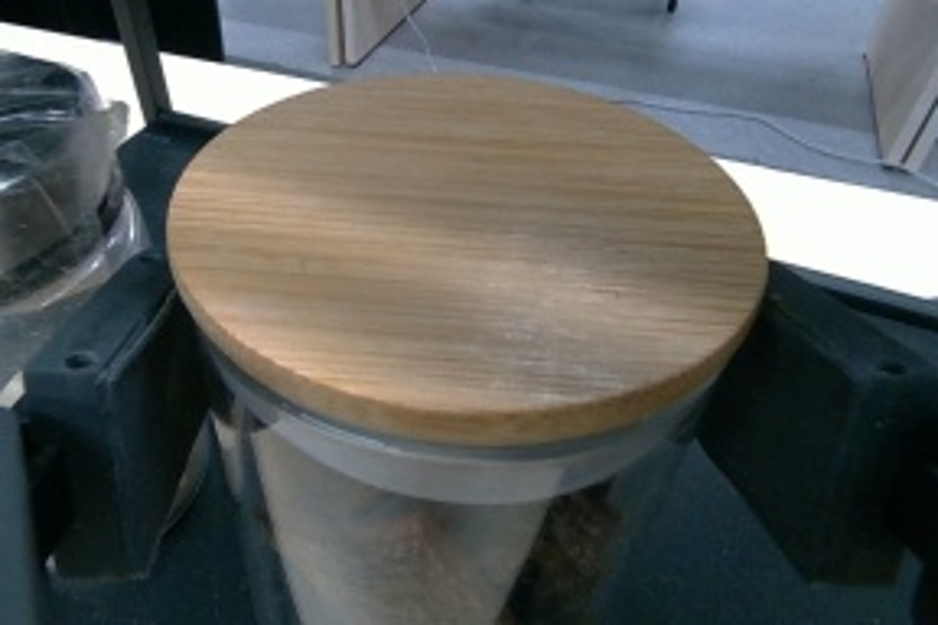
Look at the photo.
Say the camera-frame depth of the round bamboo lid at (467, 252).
6.5 cm
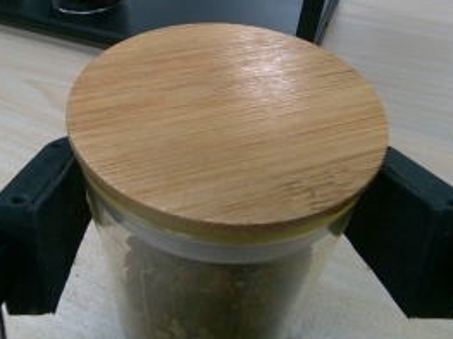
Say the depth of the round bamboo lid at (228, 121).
6.6 cm
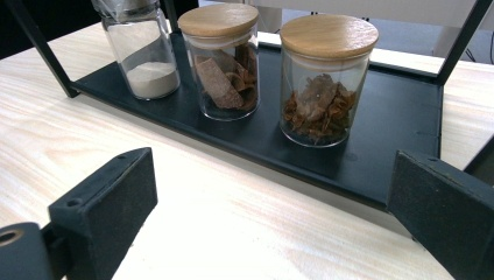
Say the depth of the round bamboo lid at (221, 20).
20.2 cm
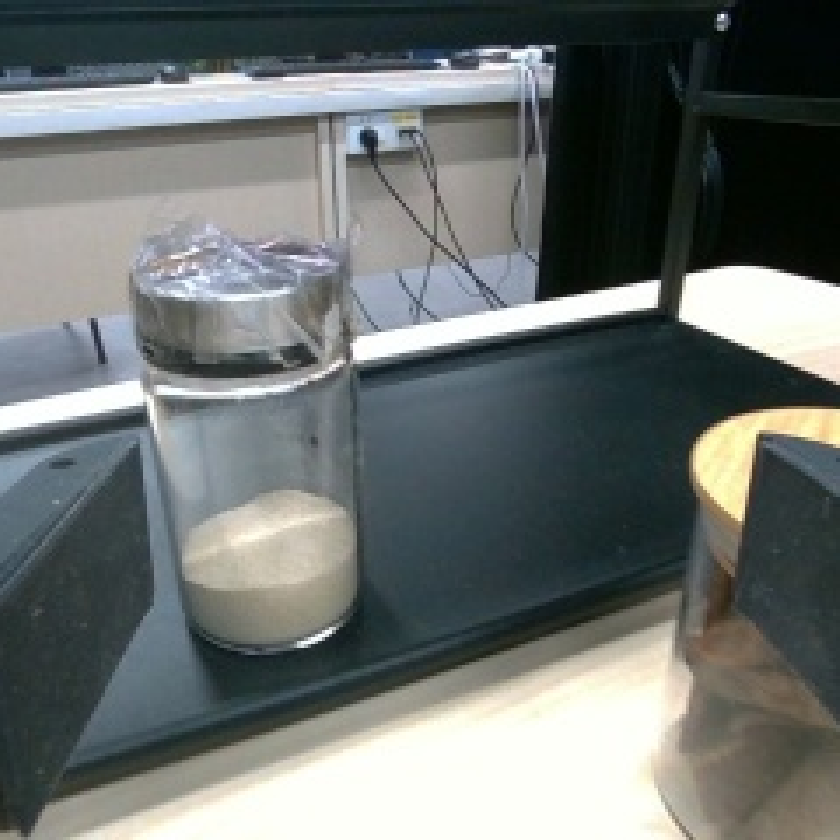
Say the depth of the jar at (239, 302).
17.1 cm
